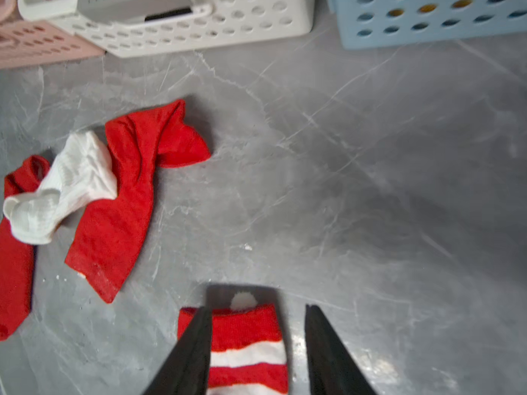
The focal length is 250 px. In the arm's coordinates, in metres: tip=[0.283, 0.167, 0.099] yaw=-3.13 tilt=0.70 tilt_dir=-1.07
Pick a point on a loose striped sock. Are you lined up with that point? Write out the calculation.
Loose striped sock: pixel (245, 350)
Going straight down, the gripper lands at: (300, 270)
Gap right in the image ~ -0.036 m
Gap up in the image ~ -0.050 m
Image right, in the arm's axes = (cos(yaw), sin(yaw)) = (cos(-3.13), sin(-3.13)) = (-1.000, -0.012)
Image up, in the arm's axes = (-sin(yaw), cos(yaw)) = (0.012, -1.000)
Move = gap right * image right + gap up * image up = -0.036 * (-1.000, -0.012) + (-0.050) * (0.012, -1.000) = (0.035, 0.050) m
New position = tip + move = (0.283, 0.167) + (0.035, 0.050) = (0.318, 0.217) m
Length of the move = sqrt(0.035**2 + 0.050**2) = 0.061 m
Lined up (within 0.02 m)? 0.061 >= 0.02, so no
